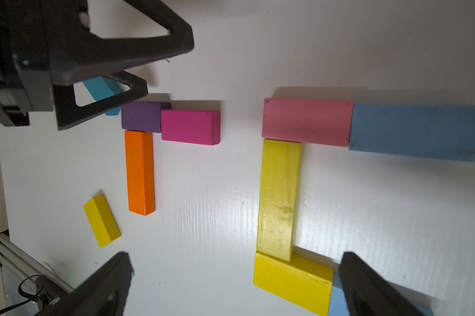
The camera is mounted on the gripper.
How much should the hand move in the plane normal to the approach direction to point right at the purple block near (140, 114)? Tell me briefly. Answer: Just 0.094 metres to the left and 0.024 metres up.
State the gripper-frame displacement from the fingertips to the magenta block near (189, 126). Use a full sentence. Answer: It needs 0.037 metres to the left, 0.023 metres up and 0.112 metres forward.
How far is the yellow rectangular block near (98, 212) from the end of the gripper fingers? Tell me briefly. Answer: That's about 0.240 metres.
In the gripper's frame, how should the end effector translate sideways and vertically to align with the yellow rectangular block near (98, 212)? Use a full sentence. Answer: The gripper should go 0.170 metres to the left and 0.097 metres down.
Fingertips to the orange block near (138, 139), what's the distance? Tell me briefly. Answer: Roughly 0.171 metres.
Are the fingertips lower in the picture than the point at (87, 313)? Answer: No.
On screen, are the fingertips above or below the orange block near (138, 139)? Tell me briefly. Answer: In the 2D image, the fingertips are below the orange block near (138, 139).
